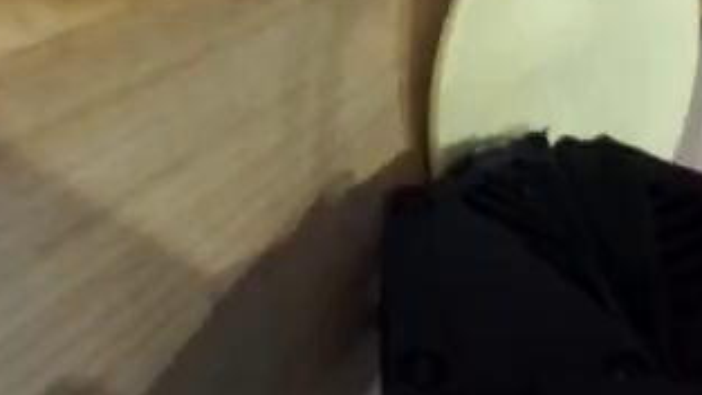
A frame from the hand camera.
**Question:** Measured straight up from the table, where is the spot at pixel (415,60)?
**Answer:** approx. 0.0 cm

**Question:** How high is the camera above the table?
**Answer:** approx. 9.4 cm

